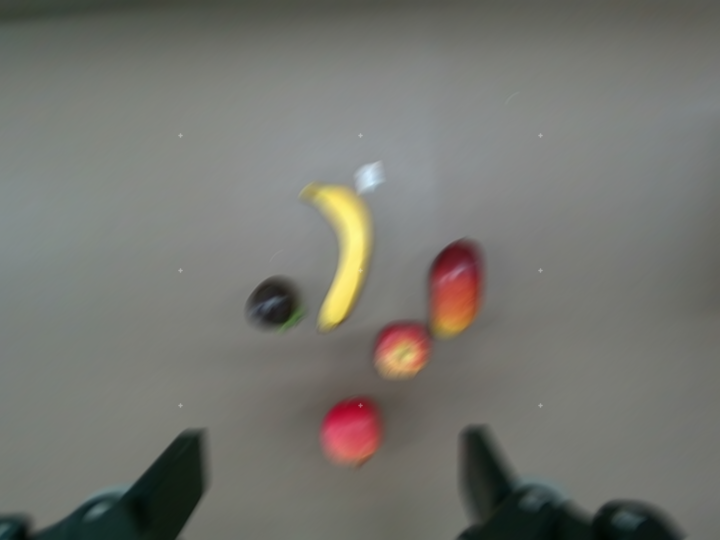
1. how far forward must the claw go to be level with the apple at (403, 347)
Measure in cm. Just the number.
37.5
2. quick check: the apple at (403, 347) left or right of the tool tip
right
